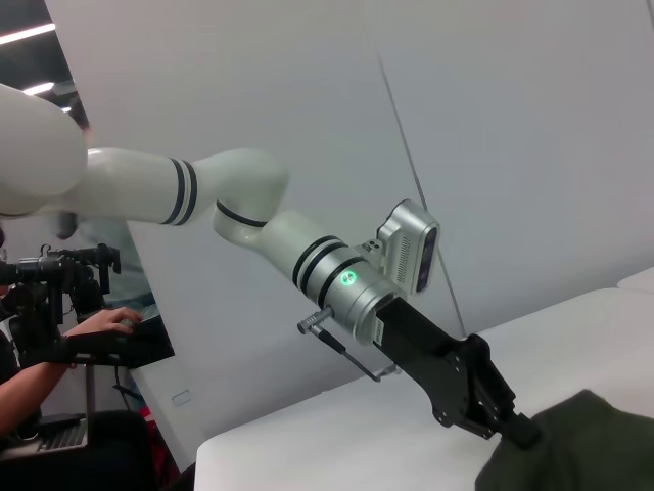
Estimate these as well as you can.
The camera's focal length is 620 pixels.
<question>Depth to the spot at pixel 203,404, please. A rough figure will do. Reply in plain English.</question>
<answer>Roughly 840 millimetres.</answer>
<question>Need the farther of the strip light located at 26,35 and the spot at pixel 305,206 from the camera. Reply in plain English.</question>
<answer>I'd go with the strip light located at 26,35.</answer>
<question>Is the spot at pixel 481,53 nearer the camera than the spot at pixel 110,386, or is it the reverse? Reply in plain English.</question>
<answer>The spot at pixel 481,53 is closest.</answer>
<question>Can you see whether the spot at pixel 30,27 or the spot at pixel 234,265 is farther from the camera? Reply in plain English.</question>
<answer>The spot at pixel 30,27.</answer>
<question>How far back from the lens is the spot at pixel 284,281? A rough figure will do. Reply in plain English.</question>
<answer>Somewhere near 862 millimetres.</answer>
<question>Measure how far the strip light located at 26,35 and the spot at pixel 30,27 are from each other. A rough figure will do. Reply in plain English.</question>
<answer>It comes to 71 millimetres.</answer>
